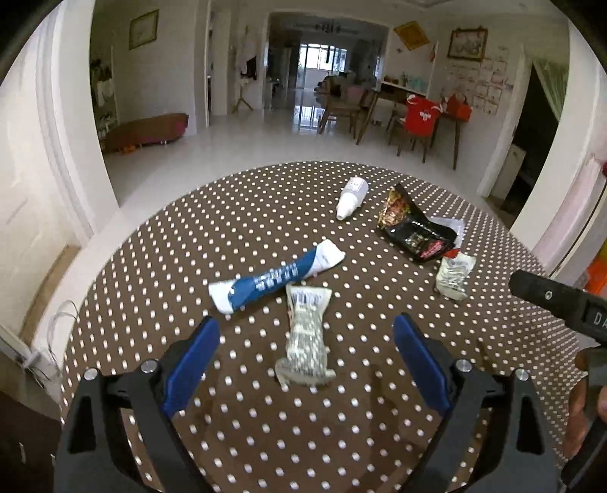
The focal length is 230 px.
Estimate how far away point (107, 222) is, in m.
1.162
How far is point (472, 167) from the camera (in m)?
2.139
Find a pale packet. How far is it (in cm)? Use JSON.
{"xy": [455, 274], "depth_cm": 17.5}
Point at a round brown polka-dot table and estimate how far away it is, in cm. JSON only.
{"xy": [242, 435], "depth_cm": 9.4}
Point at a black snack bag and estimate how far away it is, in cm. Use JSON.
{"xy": [415, 231], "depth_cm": 18.9}
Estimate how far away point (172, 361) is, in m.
0.069
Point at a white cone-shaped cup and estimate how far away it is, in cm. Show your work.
Location: (350, 197)
Edge pixels: (340, 194), (361, 204)
Apparent span = √((361 − 340)² + (204 − 194)²) = 23 px
Actual span ≈ 2.4 cm
Depth = focal length × actual span / apparent span = 230 × 2.4 / 23 = 24.0 cm
